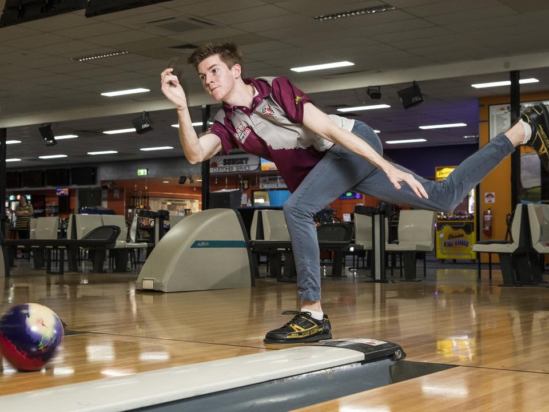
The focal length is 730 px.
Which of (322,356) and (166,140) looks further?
(166,140)

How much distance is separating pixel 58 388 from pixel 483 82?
1070cm

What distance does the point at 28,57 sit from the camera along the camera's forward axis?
32.9 ft

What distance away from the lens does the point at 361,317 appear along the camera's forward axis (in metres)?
4.02

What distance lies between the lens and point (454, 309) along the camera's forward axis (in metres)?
4.64

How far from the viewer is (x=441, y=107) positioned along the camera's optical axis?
13581 millimetres

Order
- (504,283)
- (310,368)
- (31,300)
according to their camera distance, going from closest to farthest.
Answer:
(310,368) → (31,300) → (504,283)

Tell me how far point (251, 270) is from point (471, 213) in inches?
350

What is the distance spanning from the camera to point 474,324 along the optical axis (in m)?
3.70

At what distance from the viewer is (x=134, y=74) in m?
11.2

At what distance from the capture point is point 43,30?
8702mm

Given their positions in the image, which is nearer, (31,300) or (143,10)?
(31,300)

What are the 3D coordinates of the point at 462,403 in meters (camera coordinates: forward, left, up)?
(1.83, -0.47, -0.49)

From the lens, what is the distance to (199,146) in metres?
2.86

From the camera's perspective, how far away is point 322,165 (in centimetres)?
288

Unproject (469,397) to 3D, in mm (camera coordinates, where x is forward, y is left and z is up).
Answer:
(1894, -501, -493)

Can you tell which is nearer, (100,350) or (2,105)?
(100,350)

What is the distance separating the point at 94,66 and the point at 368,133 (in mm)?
8370

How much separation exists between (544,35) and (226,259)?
5.41 metres

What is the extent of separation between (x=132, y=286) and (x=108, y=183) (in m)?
16.2

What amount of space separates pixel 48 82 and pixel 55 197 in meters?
13.3

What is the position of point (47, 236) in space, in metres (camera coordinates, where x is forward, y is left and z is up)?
(11.34, 3.57, -0.47)

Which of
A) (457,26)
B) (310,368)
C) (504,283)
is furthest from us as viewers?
(457,26)
